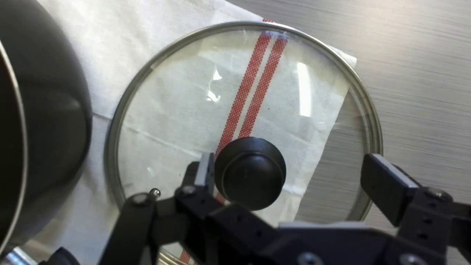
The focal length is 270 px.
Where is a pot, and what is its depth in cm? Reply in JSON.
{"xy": [45, 96], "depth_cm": 15.9}
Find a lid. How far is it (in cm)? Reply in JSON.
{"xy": [247, 80], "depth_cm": 23.8}
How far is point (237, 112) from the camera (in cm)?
24.3
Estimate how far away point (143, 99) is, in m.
0.239
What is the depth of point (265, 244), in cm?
8.0
